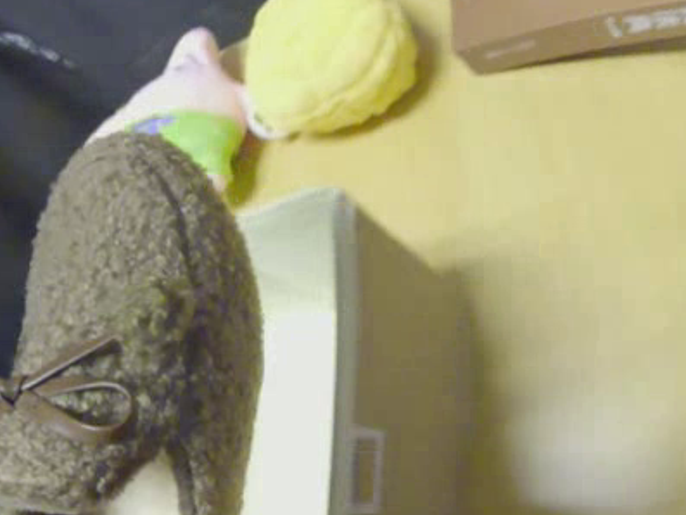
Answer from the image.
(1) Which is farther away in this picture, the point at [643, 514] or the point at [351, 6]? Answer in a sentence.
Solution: The point at [351, 6] sits farther back.
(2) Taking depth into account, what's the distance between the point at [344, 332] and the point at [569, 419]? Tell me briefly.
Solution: About 7.0 inches apart.
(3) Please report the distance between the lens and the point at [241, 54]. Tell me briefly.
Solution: 28.3 inches or so.
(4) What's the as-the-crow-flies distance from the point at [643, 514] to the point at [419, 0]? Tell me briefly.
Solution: Around 23.1 inches.
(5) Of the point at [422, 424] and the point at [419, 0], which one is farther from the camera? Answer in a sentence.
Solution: The more distant is the point at [419, 0].
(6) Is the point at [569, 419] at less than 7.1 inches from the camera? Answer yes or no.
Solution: no
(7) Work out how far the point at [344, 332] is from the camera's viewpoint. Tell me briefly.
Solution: Looks like 8.7 inches.
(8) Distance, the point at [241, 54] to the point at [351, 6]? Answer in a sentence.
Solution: It comes to 12.3 inches.
